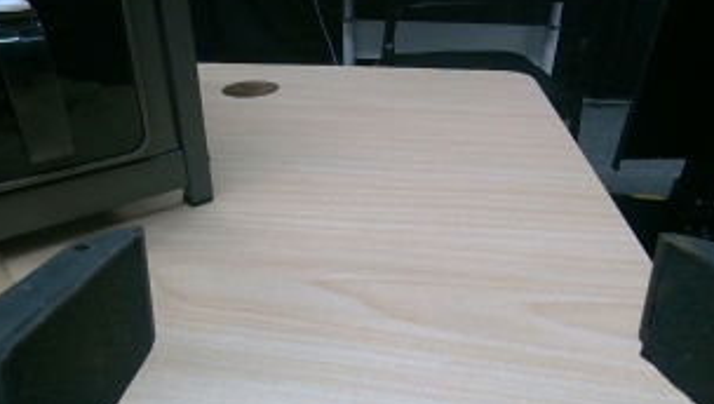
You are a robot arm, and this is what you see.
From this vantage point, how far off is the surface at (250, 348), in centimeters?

It's 11.2 centimeters away.

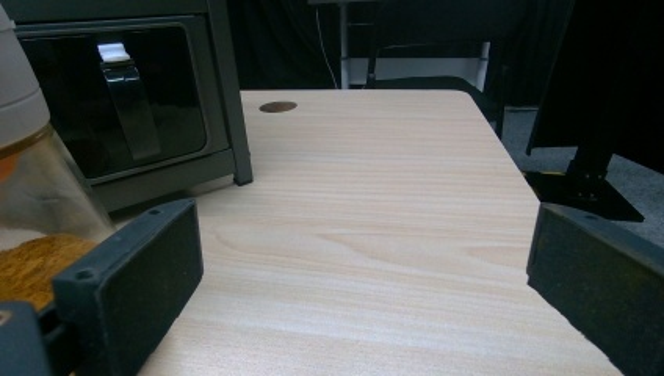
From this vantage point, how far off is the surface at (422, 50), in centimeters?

It's 102.6 centimeters away.

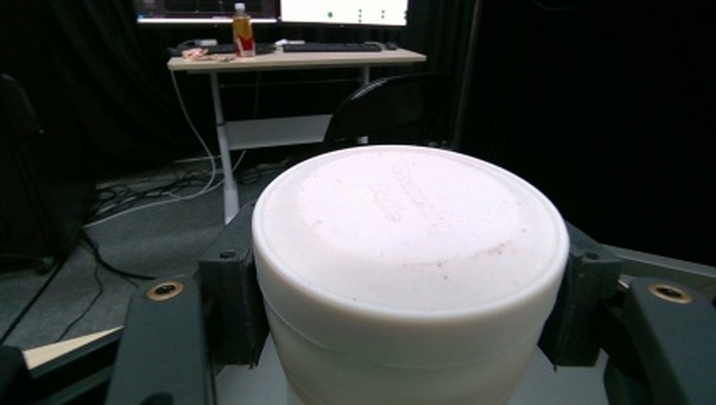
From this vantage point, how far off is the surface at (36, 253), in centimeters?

It's 134.5 centimeters away.

